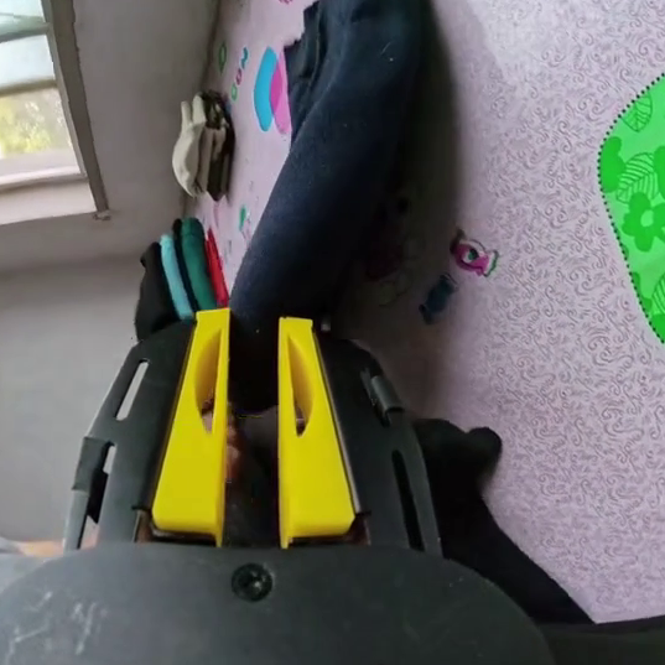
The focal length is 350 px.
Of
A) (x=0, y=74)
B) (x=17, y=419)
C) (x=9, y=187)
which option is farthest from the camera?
(x=17, y=419)

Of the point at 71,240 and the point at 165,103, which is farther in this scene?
the point at 71,240

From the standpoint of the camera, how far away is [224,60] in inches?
29.75

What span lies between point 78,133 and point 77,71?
30.2 cm

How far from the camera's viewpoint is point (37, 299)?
5.777 feet

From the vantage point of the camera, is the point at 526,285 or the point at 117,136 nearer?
the point at 526,285

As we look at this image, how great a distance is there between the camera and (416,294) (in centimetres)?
32.8

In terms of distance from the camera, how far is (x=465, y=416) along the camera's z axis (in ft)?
0.95

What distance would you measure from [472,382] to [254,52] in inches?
29.14

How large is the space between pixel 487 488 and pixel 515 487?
0.03 meters

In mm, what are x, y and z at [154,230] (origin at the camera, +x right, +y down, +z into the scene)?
(-1071, -625, 1859)

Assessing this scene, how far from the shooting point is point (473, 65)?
21.3 centimetres

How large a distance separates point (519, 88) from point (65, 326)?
2492 mm

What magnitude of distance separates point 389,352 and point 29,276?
2567 mm

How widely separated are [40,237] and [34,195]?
10.56 inches

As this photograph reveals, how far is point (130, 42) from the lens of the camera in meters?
0.71

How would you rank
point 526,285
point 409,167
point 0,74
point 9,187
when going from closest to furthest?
point 526,285, point 409,167, point 0,74, point 9,187

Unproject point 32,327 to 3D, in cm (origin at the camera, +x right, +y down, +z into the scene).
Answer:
(-196.1, -0.7, 171.7)

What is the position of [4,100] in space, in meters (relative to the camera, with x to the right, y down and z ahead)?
(-1.386, -1.040, 0.833)

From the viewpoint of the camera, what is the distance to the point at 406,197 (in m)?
0.32

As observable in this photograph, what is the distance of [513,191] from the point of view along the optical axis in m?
0.22

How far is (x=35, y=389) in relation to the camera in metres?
1.66

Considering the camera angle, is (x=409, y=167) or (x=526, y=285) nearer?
(x=526, y=285)
